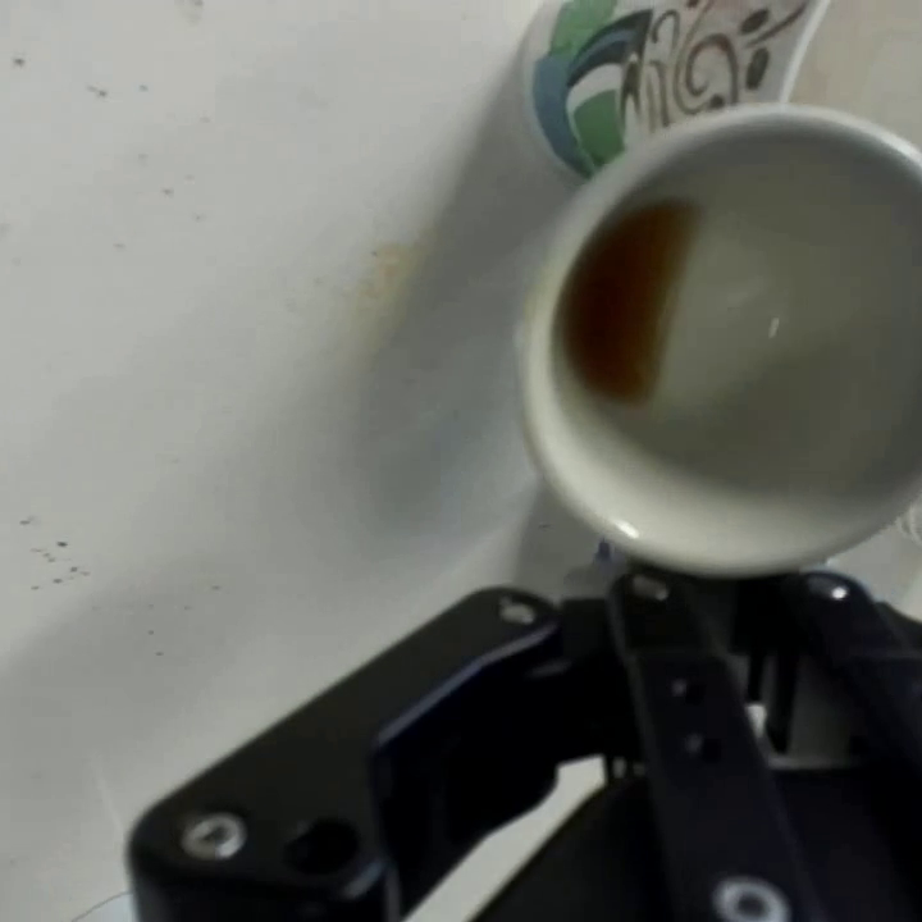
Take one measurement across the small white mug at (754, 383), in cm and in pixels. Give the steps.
Real span ≈ 6.3 cm
Edge pixels: (754, 108), (754, 573)
Apparent span = 573 - 108 = 465 px
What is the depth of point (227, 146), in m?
0.24
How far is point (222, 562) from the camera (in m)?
0.29
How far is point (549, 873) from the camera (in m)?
0.08
